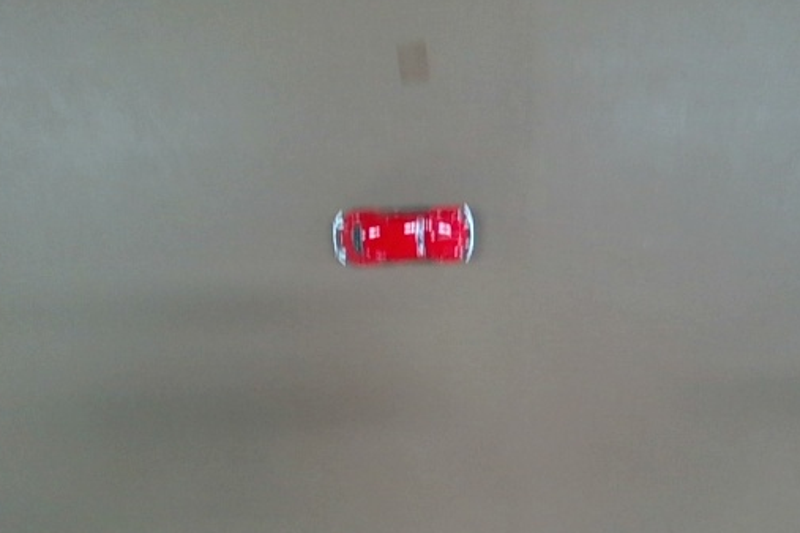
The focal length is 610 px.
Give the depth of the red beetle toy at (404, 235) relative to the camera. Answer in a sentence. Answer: The distance between the lens and the red beetle toy at (404, 235) is 50.5 cm.
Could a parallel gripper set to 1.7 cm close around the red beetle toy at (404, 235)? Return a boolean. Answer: False
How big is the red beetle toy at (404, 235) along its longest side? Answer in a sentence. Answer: In the real world, the longest dimension of the red beetle toy at (404, 235) is about 11.8 cm.
